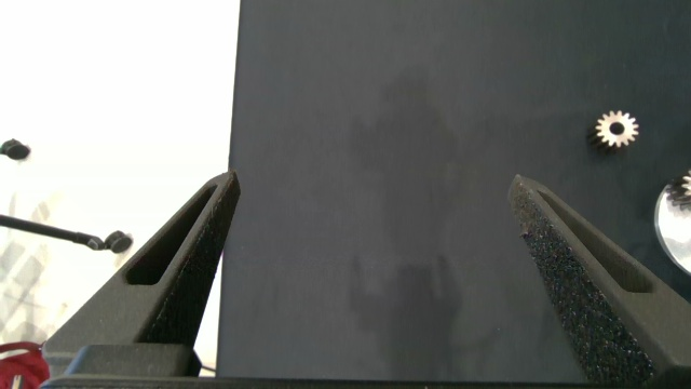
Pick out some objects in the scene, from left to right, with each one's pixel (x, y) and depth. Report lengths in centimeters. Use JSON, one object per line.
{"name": "metal gear", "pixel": [614, 131], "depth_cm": 39.9}
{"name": "round silver metal plate", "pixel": [673, 225], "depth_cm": 38.2}
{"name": "metal gear", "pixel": [678, 191], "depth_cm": 37.9}

